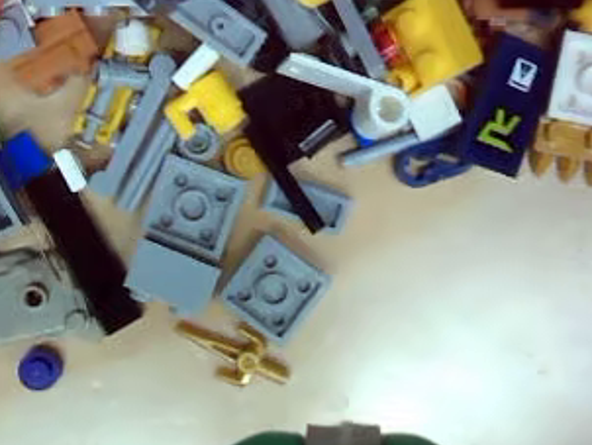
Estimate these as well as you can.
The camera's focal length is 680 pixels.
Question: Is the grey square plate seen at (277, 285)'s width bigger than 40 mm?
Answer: No.

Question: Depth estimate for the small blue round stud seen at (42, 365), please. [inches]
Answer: 5.3 in.

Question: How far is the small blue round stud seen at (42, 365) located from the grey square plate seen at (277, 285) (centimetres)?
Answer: 5.0 cm.

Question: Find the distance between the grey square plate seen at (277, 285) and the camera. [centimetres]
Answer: 14.0 cm.

